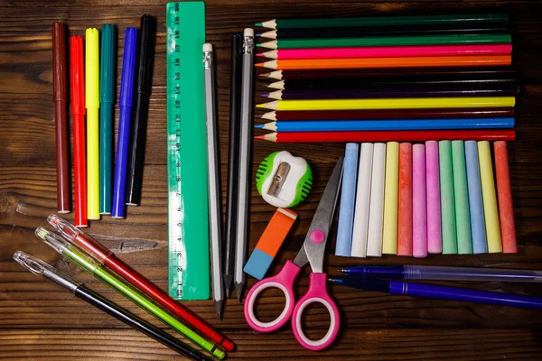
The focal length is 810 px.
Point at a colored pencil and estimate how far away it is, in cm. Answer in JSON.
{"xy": [388, 136], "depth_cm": 55.0}
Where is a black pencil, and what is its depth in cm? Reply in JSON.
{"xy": [233, 158], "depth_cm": 54.9}
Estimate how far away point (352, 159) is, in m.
0.546
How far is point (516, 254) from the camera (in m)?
0.548
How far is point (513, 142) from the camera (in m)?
0.561
